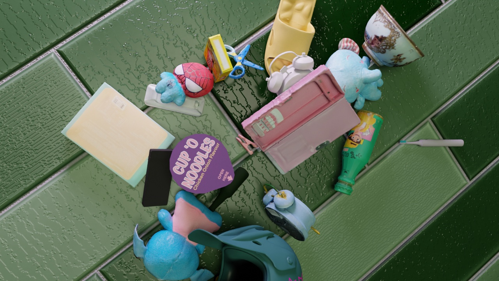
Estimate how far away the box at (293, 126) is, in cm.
83.5
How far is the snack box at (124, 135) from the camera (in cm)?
78.8
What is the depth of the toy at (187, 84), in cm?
79.9
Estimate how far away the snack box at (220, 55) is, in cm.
77.5
